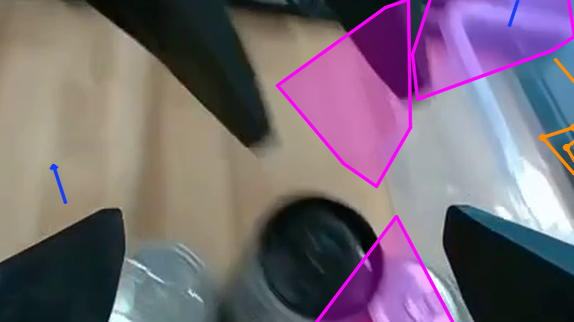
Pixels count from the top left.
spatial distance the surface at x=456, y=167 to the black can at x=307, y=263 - 31.8 cm
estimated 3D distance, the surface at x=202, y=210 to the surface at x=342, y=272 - 18.5 cm
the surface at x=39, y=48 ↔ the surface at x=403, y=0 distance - 34.9 cm
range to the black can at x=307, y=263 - 19.8 cm
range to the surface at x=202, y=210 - 36.2 cm
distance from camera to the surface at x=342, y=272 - 19.9 cm
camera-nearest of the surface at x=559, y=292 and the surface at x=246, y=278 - The surface at x=559, y=292
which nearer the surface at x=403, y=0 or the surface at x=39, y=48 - The surface at x=403, y=0
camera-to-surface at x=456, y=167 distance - 47.5 cm
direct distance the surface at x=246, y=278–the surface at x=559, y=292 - 13.0 cm
